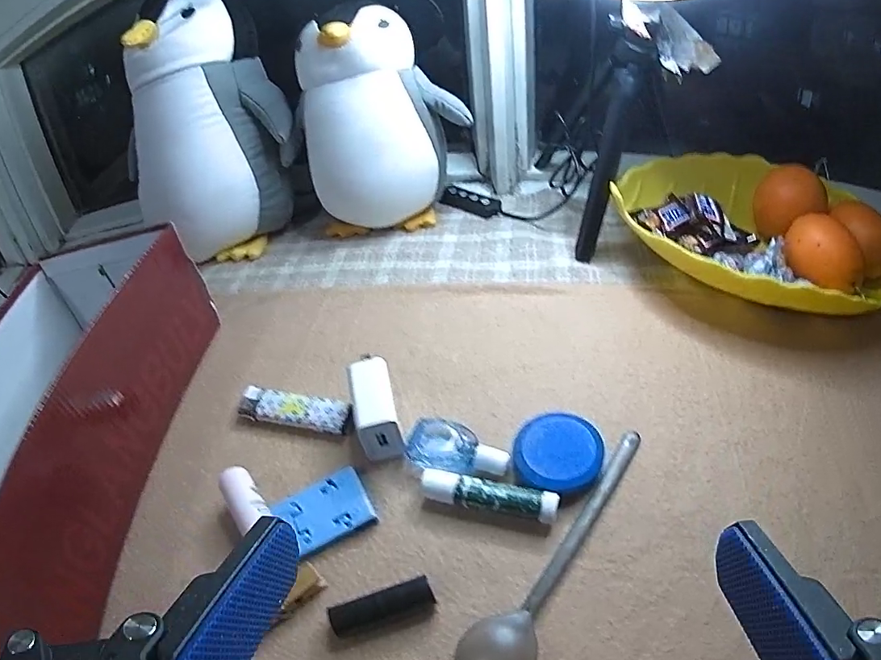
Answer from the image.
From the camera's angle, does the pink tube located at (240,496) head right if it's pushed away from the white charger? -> No
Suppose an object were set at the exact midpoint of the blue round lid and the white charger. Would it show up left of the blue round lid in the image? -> Yes
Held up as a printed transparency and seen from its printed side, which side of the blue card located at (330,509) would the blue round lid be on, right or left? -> Right
